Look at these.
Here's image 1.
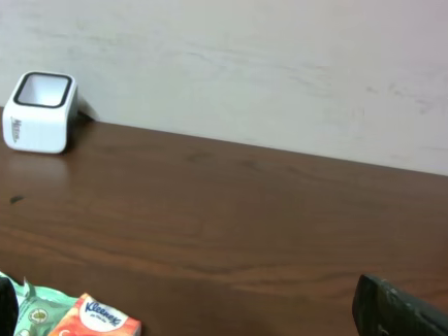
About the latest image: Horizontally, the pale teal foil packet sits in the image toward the left.
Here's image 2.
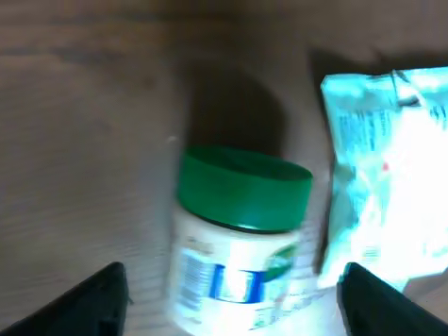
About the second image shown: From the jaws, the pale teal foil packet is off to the right as seen in the photo.
